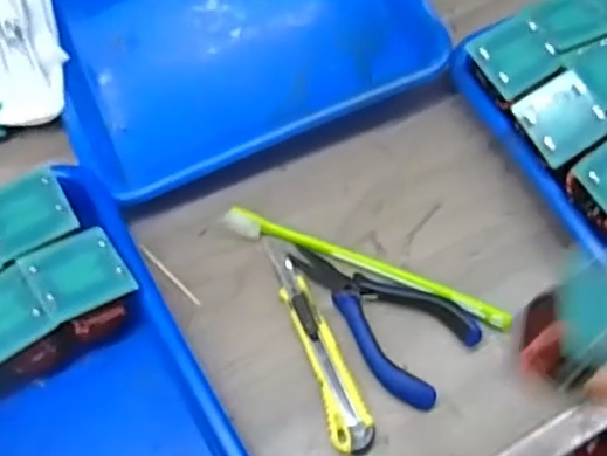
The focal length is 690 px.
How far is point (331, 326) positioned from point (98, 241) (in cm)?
14.0

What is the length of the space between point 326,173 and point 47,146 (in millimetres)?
190

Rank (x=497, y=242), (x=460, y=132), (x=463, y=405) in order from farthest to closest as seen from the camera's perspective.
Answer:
(x=460, y=132)
(x=497, y=242)
(x=463, y=405)

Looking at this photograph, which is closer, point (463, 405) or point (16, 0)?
point (463, 405)

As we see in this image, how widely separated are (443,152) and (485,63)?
0.06 metres

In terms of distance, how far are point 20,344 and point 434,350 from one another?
228mm

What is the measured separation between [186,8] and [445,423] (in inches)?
14.37

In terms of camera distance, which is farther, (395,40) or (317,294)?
(395,40)

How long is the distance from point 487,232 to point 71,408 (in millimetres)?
272

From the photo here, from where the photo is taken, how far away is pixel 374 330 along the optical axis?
0.41m

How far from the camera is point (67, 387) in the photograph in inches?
16.39

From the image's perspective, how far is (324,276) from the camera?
42.5 cm

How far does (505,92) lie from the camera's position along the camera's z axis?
0.43m

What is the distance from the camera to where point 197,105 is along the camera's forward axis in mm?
515

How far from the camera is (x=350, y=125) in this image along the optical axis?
49.2 cm

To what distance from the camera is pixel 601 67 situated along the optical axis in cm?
43.1

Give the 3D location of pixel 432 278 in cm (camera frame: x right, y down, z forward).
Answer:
(8.1, 3.2, 42.2)

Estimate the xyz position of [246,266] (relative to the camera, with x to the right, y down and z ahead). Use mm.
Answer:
(-34, 25, 438)

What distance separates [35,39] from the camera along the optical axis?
0.49m

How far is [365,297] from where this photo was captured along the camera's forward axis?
0.42 m

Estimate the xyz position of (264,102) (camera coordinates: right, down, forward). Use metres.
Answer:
(-0.025, -0.087, 0.510)

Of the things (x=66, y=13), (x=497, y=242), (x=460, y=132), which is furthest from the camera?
(x=66, y=13)

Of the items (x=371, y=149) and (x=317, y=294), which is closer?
(x=317, y=294)
